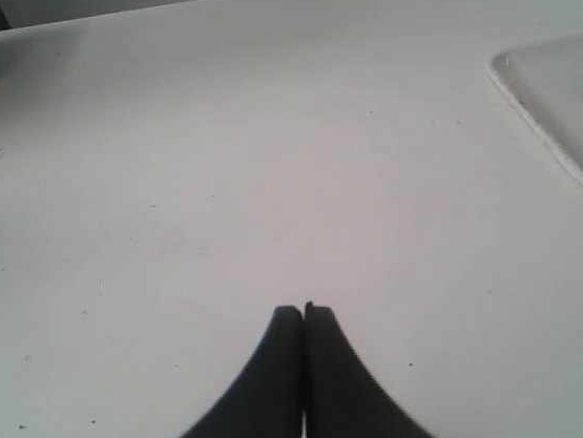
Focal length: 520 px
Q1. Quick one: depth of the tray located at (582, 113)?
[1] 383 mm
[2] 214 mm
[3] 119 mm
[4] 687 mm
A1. 1

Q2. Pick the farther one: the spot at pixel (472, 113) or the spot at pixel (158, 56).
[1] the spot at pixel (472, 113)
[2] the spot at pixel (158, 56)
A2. 2

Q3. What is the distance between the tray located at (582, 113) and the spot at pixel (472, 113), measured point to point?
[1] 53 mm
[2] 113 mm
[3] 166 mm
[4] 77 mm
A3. 4

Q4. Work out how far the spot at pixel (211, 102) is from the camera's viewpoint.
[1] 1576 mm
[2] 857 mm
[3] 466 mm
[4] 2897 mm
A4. 3

